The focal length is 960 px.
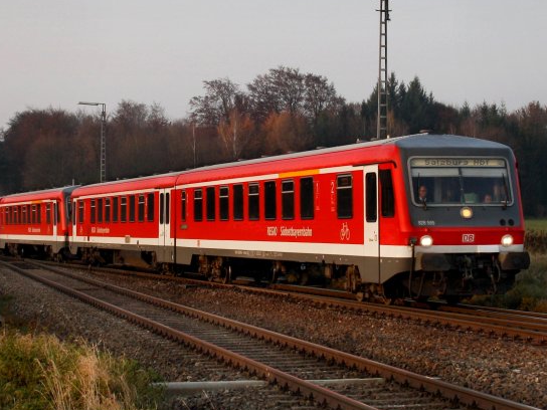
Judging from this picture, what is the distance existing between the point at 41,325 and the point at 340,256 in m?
5.49

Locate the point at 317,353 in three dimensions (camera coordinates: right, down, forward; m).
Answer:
(0.55, 1.88, 12.22)

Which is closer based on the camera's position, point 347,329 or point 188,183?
point 347,329

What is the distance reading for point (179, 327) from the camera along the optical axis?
51.5ft

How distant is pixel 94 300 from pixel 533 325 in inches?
384

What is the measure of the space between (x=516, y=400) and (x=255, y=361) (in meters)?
3.37

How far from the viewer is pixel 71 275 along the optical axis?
3035 cm

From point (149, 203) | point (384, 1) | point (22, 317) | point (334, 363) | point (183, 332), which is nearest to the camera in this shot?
point (334, 363)

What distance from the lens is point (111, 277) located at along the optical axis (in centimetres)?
2936

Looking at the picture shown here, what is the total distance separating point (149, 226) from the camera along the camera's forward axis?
1097 inches

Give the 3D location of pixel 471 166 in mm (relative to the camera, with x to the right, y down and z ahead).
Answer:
(3402, -670, 16631)

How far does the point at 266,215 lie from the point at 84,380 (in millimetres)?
12799

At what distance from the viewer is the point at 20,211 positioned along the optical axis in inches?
1782

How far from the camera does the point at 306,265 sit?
20.0m

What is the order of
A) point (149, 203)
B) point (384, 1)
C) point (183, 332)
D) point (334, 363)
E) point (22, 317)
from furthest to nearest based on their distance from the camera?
point (149, 203) → point (384, 1) → point (22, 317) → point (183, 332) → point (334, 363)

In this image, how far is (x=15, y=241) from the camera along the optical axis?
4601cm

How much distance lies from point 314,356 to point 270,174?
8543 mm

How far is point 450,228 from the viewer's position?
16.0 m

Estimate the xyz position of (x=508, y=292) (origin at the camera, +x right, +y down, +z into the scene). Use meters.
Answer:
(4.73, 1.77, 19.56)

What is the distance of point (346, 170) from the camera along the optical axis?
688 inches

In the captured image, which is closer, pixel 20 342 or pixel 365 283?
pixel 20 342

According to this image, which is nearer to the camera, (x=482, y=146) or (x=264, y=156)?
(x=482, y=146)

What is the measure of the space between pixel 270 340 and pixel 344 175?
4795 mm
